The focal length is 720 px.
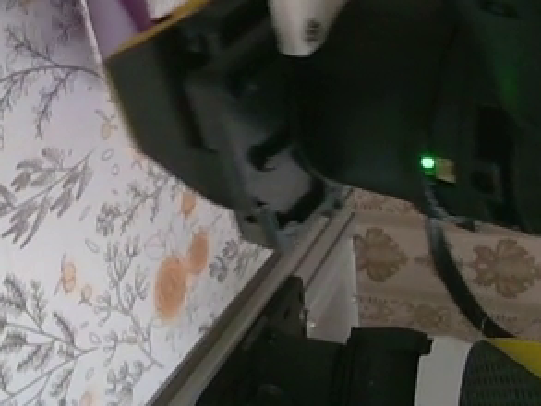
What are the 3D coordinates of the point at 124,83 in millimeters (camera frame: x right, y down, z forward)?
(-47, -38, 226)

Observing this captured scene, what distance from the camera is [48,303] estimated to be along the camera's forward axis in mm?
329

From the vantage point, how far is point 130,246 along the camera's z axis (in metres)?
0.392

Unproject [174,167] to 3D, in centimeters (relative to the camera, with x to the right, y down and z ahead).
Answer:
(-3.1, -1.2, 23.3)

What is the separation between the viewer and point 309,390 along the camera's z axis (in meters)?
0.537

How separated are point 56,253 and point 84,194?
34 mm

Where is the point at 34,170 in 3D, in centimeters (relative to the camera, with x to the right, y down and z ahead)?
(-10.5, -1.4, 31.0)

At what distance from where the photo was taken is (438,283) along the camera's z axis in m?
0.839

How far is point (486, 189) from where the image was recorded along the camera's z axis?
0.576 ft

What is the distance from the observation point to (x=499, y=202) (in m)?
0.175

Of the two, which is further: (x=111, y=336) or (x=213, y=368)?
(x=213, y=368)

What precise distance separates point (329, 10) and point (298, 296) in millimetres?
471

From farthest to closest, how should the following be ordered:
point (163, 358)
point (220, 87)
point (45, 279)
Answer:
1. point (163, 358)
2. point (45, 279)
3. point (220, 87)

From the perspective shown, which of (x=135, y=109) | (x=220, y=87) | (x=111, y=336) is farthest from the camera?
(x=111, y=336)

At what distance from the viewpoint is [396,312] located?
0.875 metres

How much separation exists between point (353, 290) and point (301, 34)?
0.703m

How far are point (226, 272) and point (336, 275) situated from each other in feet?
0.984

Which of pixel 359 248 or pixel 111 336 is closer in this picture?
pixel 111 336

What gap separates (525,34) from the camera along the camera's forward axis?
0.360 ft

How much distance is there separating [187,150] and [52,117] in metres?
0.123

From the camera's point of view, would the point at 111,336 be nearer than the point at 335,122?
No

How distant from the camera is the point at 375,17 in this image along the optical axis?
184 mm

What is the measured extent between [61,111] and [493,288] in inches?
22.26
